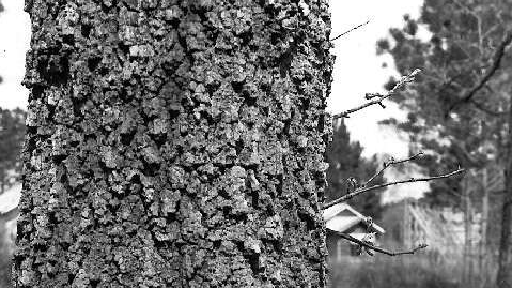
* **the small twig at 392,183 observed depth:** 1.99 meters
